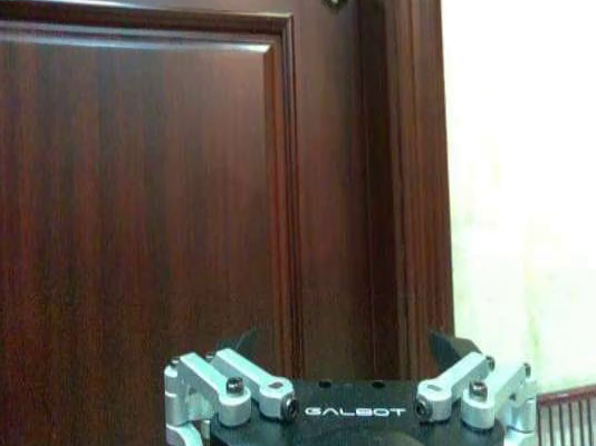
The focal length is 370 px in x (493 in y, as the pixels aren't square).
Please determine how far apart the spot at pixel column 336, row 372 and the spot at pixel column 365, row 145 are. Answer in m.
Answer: 0.275m
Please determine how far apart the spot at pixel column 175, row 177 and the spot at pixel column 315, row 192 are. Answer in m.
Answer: 0.209m
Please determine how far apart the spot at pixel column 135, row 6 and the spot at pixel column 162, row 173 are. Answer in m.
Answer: 0.183m
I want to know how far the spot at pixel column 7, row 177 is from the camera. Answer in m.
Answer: The spot at pixel column 7, row 177 sits about 0.511m away.
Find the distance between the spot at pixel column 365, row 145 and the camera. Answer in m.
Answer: It's roughly 0.579m from the lens.
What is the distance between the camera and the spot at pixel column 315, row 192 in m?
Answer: That's 0.578m.
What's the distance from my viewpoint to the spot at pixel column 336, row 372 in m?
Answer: It's roughly 0.574m from the lens.
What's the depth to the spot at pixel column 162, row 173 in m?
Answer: Roughly 0.545m from the viewpoint.
